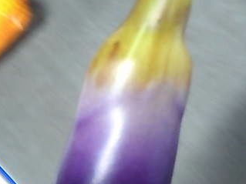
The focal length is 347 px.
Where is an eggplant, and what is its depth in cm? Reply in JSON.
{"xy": [116, 175], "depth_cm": 9.6}
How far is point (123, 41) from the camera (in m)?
0.10
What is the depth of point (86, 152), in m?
0.10
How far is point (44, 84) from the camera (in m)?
0.35
